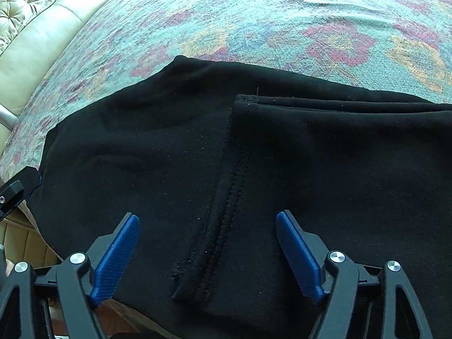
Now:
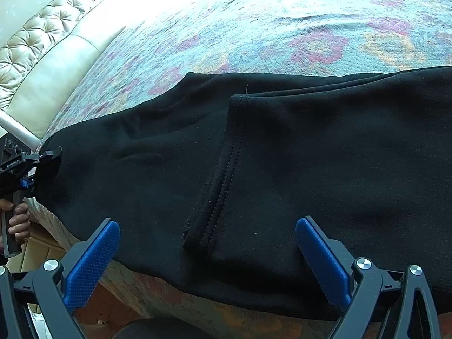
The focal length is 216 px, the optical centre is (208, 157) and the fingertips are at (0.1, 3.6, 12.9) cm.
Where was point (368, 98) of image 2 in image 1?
[409, 135]
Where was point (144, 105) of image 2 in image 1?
[124, 93]
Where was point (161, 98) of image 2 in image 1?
[145, 85]
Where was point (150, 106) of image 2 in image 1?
[131, 95]
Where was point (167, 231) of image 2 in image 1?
[151, 264]
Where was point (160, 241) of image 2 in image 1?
[142, 277]
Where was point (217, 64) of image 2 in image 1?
[213, 46]
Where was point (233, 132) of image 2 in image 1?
[237, 153]
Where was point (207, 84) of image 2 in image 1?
[201, 72]
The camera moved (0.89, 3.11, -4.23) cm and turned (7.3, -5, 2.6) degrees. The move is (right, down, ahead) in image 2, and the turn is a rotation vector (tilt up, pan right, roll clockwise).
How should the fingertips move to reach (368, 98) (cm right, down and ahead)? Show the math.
Match in image 1: (409, 135)
Lens distortion: too large to triangulate
Depth by eye: about 11.5 cm
Right of the camera: about 11.0 cm
Down from the camera: about -4.1 cm
Offset = (right, down, depth) - fingertips = (11.0, -4.1, 11.5) - (0.1, 3.6, 12.9) = (10.9, -7.7, -1.4) cm
Between the fingers? no
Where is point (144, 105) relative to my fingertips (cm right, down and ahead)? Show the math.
Match in image 1: (124, 93)
Lens distortion: too large to triangulate
Depth by eye: about 28.9 cm
Right of the camera: about -9.1 cm
Down from the camera: about -7.3 cm
Offset = (right, down, depth) - fingertips = (-9.1, -7.3, 28.9) - (0.1, 3.6, 12.9) = (-9.2, -10.9, 16.0) cm
Between the fingers? no
